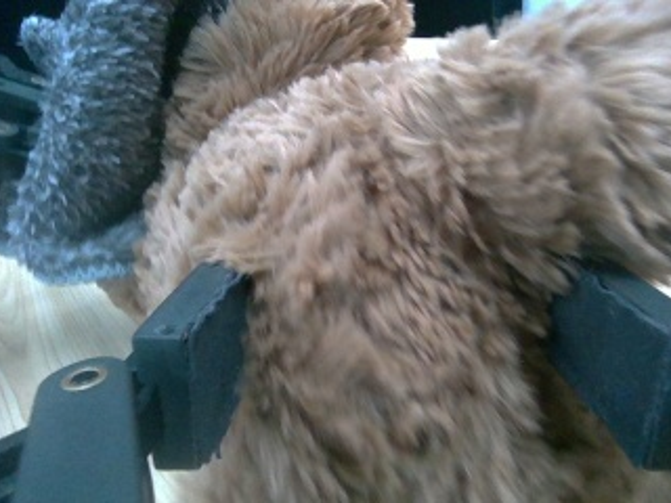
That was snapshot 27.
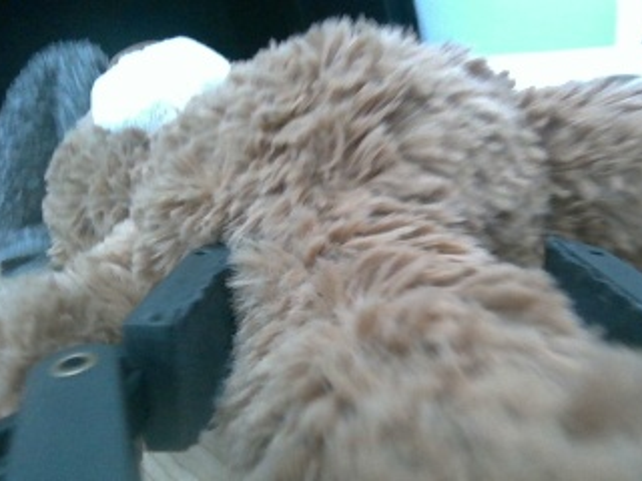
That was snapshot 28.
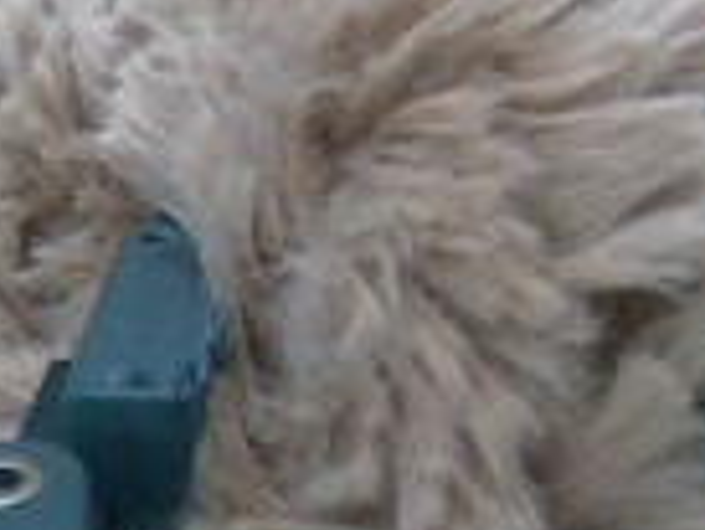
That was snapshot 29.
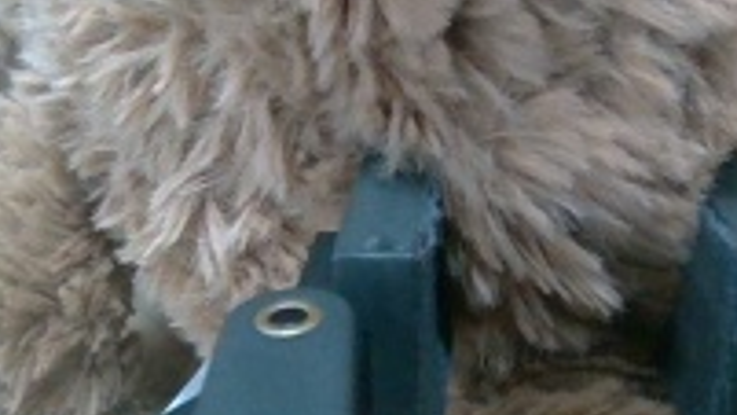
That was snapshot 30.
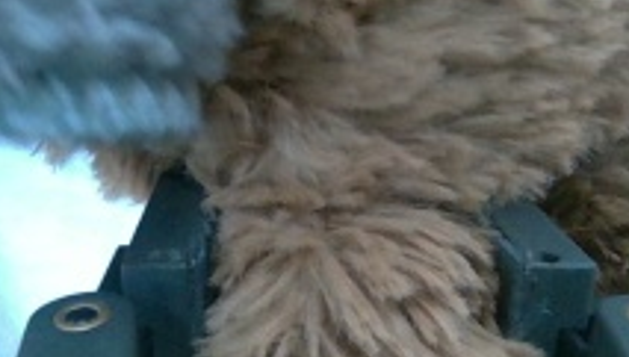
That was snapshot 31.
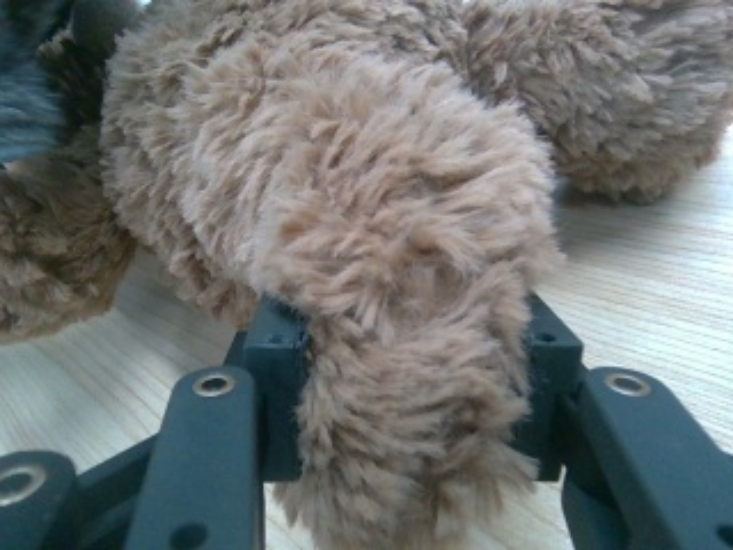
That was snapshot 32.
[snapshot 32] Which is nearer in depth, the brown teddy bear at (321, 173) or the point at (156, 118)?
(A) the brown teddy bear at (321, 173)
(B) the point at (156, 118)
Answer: (A)
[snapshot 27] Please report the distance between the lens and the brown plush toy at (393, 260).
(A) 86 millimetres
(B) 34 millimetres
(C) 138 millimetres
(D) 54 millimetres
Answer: (A)
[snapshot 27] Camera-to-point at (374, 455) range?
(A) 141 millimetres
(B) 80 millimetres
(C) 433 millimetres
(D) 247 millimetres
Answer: (B)
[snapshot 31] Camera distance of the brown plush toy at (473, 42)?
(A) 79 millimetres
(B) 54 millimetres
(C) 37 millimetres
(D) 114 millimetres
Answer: (A)
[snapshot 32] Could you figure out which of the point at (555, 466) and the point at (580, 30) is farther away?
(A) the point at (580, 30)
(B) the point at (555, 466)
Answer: (A)
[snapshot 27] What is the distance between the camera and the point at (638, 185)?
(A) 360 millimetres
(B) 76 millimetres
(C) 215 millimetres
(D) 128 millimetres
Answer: (B)
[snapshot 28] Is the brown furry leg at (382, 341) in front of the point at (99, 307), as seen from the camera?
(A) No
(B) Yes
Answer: (B)
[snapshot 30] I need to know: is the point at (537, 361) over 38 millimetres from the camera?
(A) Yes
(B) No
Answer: (A)
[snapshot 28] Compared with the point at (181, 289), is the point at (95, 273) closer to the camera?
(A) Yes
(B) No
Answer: (B)
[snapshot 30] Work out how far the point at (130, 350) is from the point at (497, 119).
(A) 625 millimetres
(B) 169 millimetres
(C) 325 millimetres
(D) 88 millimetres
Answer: (D)
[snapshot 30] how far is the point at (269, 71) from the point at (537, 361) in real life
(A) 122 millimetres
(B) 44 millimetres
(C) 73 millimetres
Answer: (B)
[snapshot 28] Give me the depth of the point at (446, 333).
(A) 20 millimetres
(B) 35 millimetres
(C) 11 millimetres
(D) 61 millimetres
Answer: (D)
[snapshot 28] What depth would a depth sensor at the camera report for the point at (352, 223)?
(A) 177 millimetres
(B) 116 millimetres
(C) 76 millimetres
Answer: (C)
